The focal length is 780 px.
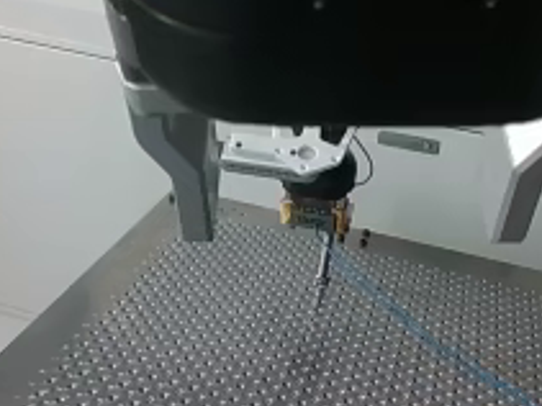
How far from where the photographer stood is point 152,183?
1.693 m

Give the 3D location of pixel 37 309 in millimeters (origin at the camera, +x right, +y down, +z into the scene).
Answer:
(-566, 258, 1919)

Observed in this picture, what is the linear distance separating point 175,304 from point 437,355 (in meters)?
0.283

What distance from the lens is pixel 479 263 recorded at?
3.331 feet

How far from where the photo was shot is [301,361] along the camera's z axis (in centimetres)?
78.4

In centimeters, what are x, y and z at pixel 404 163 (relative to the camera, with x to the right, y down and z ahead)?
(25.2, -7.5, 146.1)

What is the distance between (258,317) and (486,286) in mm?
308

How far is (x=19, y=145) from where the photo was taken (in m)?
1.740

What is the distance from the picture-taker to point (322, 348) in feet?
2.647

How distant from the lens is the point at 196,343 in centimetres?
79.0

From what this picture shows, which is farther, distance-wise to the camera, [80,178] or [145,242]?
[80,178]

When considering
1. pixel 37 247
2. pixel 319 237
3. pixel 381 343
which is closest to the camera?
pixel 381 343

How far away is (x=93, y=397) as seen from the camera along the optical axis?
70.2 centimetres

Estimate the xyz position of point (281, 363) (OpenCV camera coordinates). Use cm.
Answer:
(1.0, 15.9, 77.5)

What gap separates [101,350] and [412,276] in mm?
400

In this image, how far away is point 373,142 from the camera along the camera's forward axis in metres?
1.459

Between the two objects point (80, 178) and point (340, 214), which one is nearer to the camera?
point (340, 214)

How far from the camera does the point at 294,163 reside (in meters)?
0.624

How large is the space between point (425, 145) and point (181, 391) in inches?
33.56

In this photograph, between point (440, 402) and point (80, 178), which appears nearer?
point (440, 402)

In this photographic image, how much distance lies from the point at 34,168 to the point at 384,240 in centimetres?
98.9

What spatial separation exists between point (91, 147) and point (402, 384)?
43.27 inches

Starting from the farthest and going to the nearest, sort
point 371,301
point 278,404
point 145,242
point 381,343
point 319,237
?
point 319,237 > point 145,242 > point 371,301 > point 381,343 > point 278,404
